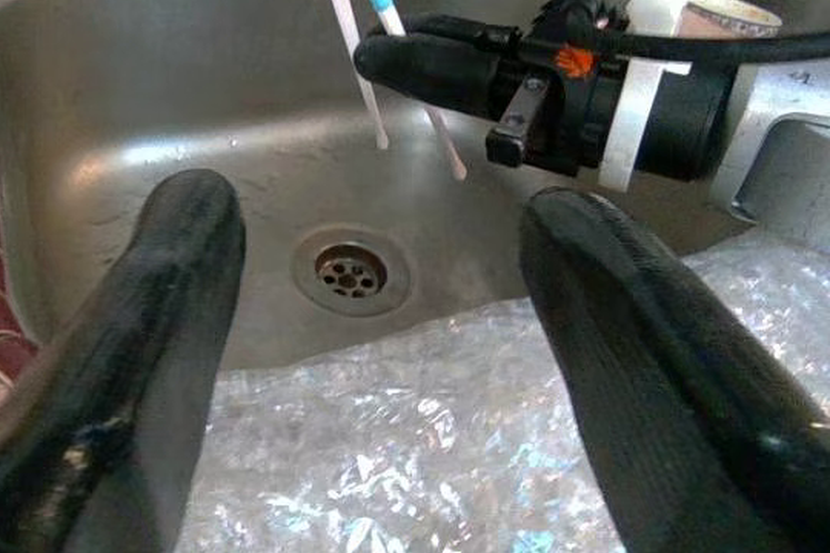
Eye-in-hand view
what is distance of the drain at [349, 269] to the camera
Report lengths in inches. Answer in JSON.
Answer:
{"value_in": 17.2}
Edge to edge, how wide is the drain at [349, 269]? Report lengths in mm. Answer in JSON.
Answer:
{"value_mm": 84}
